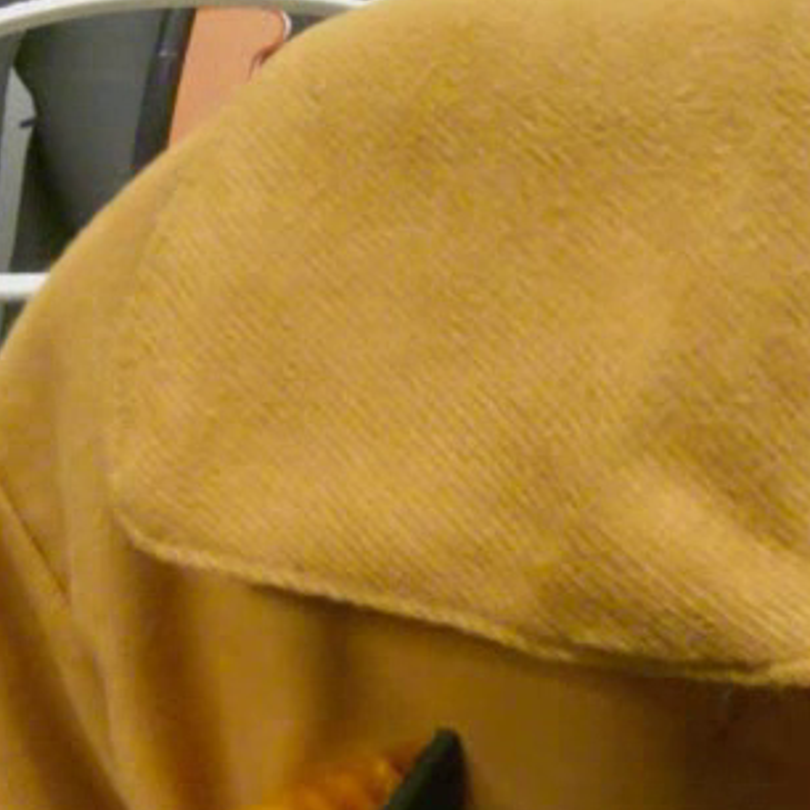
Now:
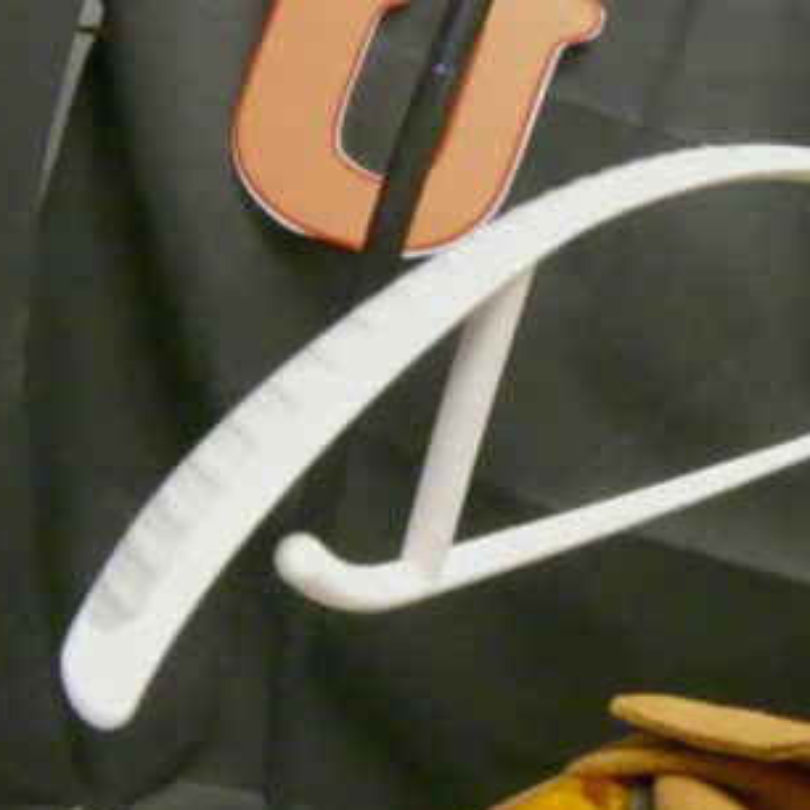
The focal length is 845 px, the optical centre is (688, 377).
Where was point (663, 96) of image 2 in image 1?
hidden
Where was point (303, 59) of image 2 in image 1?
[195, 112]
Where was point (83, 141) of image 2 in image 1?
[30, 217]
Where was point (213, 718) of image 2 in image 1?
hidden
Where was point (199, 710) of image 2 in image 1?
hidden
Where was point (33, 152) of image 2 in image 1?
out of view
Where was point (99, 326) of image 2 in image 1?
hidden
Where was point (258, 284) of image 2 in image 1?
hidden
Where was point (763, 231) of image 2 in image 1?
hidden
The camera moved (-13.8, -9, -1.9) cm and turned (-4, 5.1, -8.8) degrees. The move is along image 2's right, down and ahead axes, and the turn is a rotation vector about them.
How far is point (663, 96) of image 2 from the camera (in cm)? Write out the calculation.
In image 1: hidden, so can't triangulate
Depth by eye ≈ 64.5 cm
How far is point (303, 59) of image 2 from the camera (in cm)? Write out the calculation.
In image 1: (195, 112)
Lens distortion: too large to triangulate
Depth by eye ≈ 60.2 cm
